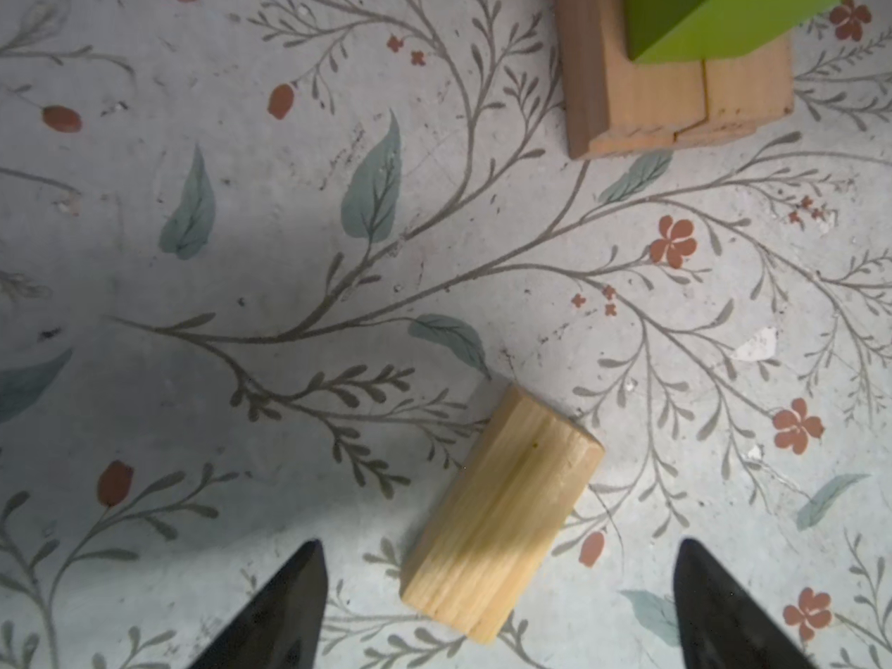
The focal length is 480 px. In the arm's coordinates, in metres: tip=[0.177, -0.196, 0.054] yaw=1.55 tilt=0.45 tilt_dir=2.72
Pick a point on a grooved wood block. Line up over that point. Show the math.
Grooved wood block: pixel (481, 548)
Spot straight below the gripper: (472, 496)
Error right in the picture ≈ 0.003 m
Error up in the picture ≈ -0.014 m
Picture right, in the arm's axes = (cos(yaw), sin(yaw)) = (cos(1.55), sin(1.55)) = (0.021, 1.000)
Picture up, in the arm's axes = (-sin(yaw), cos(yaw)) = (-1.000, 0.021)
Move = error right * picture right + error up * picture up = 0.003 * (0.021, 1.000) + (-0.014) * (-1.000, 0.021) = (0.014, 0.003) m
Target = tip + move = (0.177, -0.196) + (0.014, 0.003) = (0.191, -0.193) m
Distance to move = sqrt(0.014^2 + 0.003^2) = 0.014 m
Lined up before moving (within 0.02 m)? 0.014 < 0.02, so yes
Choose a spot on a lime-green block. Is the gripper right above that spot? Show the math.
Lime-green block: pixel (688, 20)
Spot straight below the gripper: (472, 496)
Error right in the picture ≈ 0.037 m
Error up in the picture ≈ 0.100 m
Picture right, in the arm's axes = (cos(yaw), sin(yaw)) = (cos(1.55), sin(1.55)) = (0.021, 1.000)
Picture up, in the arm's axes = (-sin(yaw), cos(yaw)) = (-1.000, 0.021)
Move = error right * picture right + error up * picture up = 0.037 * (0.021, 1.000) + 0.100 * (-1.000, 0.021) = (-0.099, 0.039) m
Target = tip + move = (0.177, -0.196) + (-0.099, 0.039) = (0.078, -0.157) m
Distance to move = sqrt((-0.099)^2 + 0.039^2) = 0.106 m
Lined up (within 0.02 m)? 0.106 >= 0.02, so no
